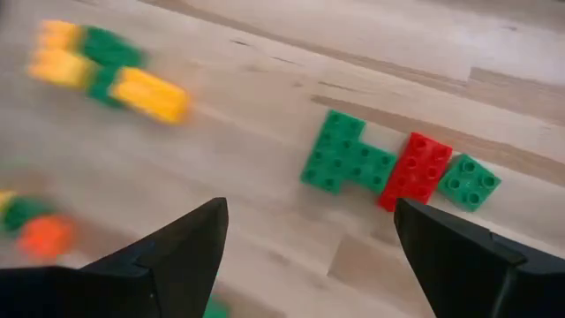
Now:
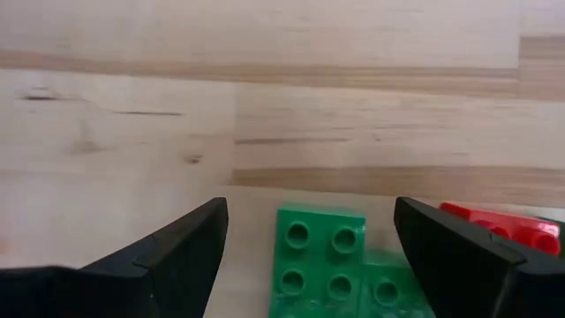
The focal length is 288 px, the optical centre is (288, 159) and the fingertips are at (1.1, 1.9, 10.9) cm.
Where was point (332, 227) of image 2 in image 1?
[350, 120]
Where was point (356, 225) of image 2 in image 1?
[360, 122]
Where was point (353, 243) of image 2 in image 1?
[356, 128]
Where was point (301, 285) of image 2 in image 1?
[330, 138]
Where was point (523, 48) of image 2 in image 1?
[472, 73]
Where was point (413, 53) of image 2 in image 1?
[414, 62]
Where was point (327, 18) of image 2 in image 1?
[375, 36]
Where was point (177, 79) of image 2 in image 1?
[302, 48]
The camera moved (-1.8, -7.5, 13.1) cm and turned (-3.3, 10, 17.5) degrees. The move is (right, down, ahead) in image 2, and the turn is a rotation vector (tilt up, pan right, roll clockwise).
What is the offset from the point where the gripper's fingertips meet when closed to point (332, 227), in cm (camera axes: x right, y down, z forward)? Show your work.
Same point in image 1: (350, 120)
Lens distortion: small
Corrected for the turn = (350, 120) rotated by (3.3, -10, -17.5) degrees = (283, 95)
Disparity in y = 95 - 227 = -132 px
Pixels from centre = 95 - 159 = -64 px
Depth = (focal length * move down - pixels from centre * move ahead) / disparity = (288 * (-7.5) - (-64) * 13.1) / (-132) = (-2160 - (-838.4)) / (-132) = -1321.6 / (-132) = 10.0 cm
Right of the camera = (x - centre x) * depth / focal length = (332 - 288) * 10.0 / 288 = 1.5 cm
Down from the camera = (y - centre y) * depth / focal length = (227 - 159) * 10.0 / 288 = 2.4 cm
From the fingertips = (right, down, depth) - fingertips = (1.5, 2.4, 10.0) - (1.1, 1.9, 10.9) = (0.4, 0.5, -0.9) cm
Would closing now pinch that exact spot? yes
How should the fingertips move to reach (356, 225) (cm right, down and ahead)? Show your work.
Same point in image 1: (360, 122)
Lens distortion: small
Corrected for the turn = (360, 122) rotated by (3.3, -10, -17.5) degrees = (293, 94)
Disparity in y = 94 - 225 = -131 px
Pixels from centre = 94 - 159 = -65 px
Depth = (focal length * move down - pixels from centre * move ahead) / disparity = (288 * (-7.5) - (-65) * 13.1) / (-131) = (-2160 - (-851.5)) / (-131) = -1308.5 / (-131) = 10.0 cm
Right of the camera = (x - centre x) * depth / focal length = (356 - 288) * 10.0 / 288 = 2.4 cm
Down from the camera = (y - centre y) * depth / focal length = (225 - 159) * 10.0 / 288 = 2.3 cm
From the fingertips = (right, down, depth) - fingertips = (2.4, 2.3, 10.0) - (1.1, 1.9, 10.9) = (1.3, 0.4, -0.9) cm
Would closing now pinch that exact spot? yes
